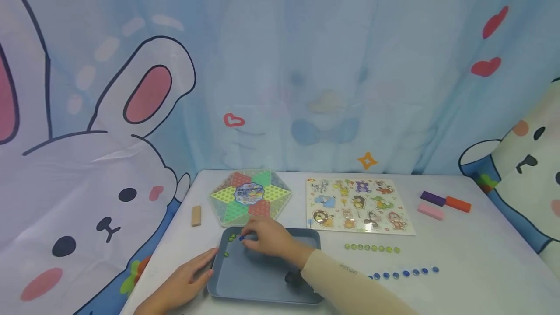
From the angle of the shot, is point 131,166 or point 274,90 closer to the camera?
point 131,166

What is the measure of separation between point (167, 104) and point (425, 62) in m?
0.655

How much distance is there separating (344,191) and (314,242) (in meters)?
0.227

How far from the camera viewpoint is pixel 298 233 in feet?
1.993

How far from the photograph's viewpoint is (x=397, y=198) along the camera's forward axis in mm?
672

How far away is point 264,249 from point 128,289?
37.0 cm

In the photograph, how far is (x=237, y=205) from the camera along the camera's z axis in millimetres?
698

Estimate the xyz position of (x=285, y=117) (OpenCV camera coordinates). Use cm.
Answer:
(3.8, -13.3, 64.0)

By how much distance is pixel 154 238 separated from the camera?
61.1 cm

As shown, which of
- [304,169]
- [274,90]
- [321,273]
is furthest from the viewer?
[304,169]

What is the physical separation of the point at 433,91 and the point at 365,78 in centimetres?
18.5

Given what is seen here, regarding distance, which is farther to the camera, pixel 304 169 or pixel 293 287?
pixel 304 169

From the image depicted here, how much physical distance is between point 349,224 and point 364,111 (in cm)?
37.0

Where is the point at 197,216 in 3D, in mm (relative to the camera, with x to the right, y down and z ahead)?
(-243, 213, 678)

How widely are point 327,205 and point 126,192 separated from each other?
563 mm

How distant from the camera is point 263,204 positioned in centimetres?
69.0

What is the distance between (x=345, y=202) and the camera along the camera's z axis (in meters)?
0.678

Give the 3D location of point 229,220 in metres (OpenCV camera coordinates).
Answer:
(-0.133, 0.218, 0.646)

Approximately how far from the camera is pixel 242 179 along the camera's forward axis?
788 millimetres

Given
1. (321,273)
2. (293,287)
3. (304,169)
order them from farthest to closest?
(304,169)
(293,287)
(321,273)

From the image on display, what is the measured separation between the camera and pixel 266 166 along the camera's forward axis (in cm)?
80.6

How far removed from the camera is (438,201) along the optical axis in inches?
25.36

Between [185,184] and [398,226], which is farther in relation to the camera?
[185,184]
